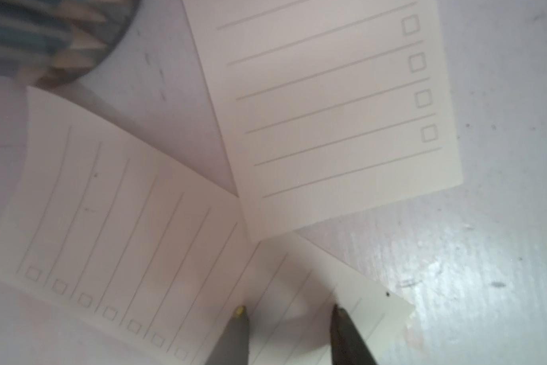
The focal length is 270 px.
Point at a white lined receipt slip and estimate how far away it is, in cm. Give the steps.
Position in the image: (314, 14)
Edges: (209, 89), (439, 25)
Size in pixels = sqrt((439 - 209)^2 + (89 - 25)^2) = 239 px
Real size ≈ 6.9 cm
Distance from the camera = focal length * real size / size in pixels = 270 * 6.9 / 239 = 7.8 cm
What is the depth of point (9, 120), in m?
0.086
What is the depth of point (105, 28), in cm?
7.3
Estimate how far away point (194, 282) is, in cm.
9.5
